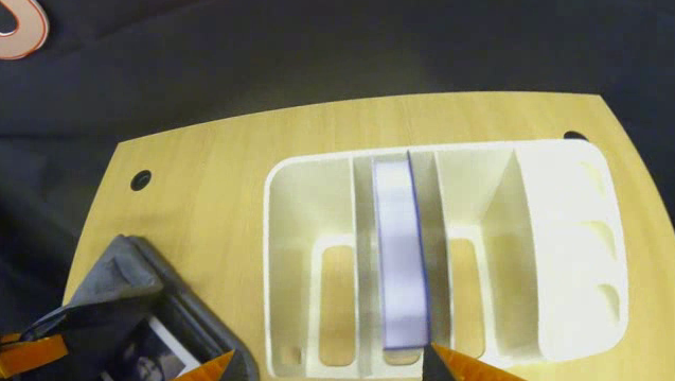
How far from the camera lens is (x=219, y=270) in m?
0.470

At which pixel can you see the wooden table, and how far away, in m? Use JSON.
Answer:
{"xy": [191, 179], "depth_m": 0.598}

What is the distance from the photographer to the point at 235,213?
52.8 centimetres

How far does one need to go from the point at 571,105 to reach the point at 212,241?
0.712 meters

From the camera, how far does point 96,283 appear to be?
428 millimetres

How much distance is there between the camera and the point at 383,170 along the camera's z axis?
23.8 cm

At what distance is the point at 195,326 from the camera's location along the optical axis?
0.391 meters

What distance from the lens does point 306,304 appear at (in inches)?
15.89

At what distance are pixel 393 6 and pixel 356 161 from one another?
28.2cm

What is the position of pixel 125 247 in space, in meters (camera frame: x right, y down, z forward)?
(-0.345, 0.099, 0.469)

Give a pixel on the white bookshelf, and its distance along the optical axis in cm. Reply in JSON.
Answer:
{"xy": [562, 254], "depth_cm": 24.9}

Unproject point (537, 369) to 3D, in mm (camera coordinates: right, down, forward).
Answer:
(246, 233, 300)

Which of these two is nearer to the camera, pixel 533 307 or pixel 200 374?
pixel 200 374

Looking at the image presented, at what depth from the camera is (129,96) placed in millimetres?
545

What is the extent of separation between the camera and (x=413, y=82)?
562 mm

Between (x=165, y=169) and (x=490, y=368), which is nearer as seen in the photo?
(x=490, y=368)

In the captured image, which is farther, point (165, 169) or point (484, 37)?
point (165, 169)

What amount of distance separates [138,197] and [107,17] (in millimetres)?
407

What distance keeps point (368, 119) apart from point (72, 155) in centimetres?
64.3
